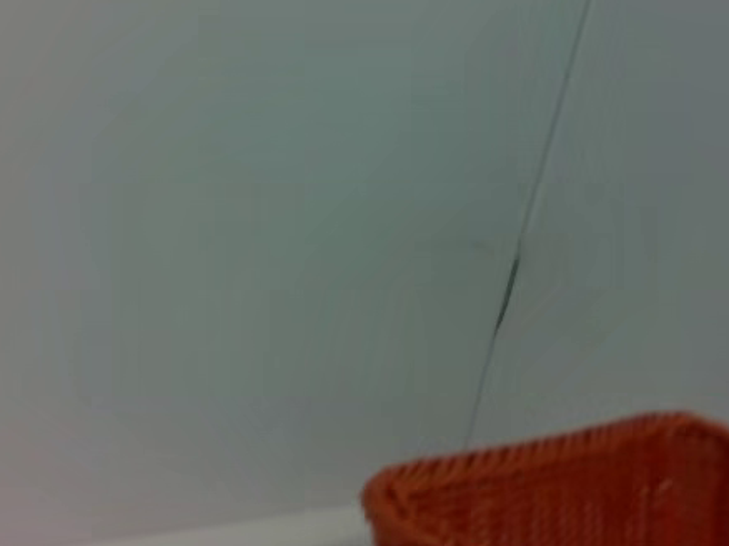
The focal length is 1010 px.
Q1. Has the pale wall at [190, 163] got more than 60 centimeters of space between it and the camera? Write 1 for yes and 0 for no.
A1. 0

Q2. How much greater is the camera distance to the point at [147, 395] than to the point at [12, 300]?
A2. 8.2 centimeters

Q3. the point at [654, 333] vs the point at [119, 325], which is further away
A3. The point at [654, 333]

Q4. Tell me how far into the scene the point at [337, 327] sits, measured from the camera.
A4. 58.6 centimeters

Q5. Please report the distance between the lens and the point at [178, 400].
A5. 52.5 centimeters

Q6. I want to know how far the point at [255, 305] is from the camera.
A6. 53.8 centimeters

